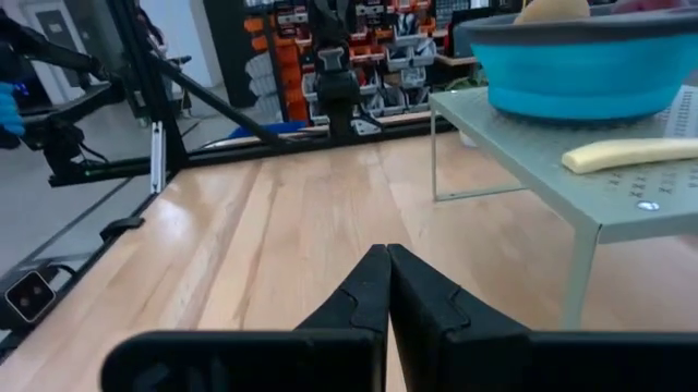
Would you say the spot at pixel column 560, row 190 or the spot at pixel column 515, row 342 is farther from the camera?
The spot at pixel column 560, row 190
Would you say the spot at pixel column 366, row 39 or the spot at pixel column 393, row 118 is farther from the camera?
The spot at pixel column 366, row 39
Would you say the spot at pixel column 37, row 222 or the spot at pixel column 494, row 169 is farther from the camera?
The spot at pixel column 37, row 222
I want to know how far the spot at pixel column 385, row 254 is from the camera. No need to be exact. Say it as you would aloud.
Ten centimetres
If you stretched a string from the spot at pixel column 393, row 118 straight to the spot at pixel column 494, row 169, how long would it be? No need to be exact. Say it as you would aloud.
Thirty-six centimetres
